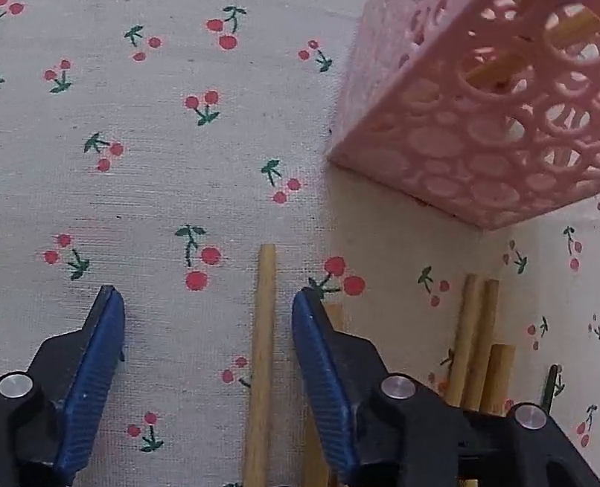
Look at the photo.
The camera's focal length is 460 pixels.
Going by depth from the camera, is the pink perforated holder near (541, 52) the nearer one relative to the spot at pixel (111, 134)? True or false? true
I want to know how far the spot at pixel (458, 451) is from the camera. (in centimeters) 7.6 centimeters
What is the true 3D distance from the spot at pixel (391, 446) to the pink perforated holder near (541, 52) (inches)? 2.9 inches
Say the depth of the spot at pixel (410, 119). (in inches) 4.1 inches
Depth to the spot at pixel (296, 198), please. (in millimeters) 137 millimeters
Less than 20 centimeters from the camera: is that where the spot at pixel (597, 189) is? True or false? true
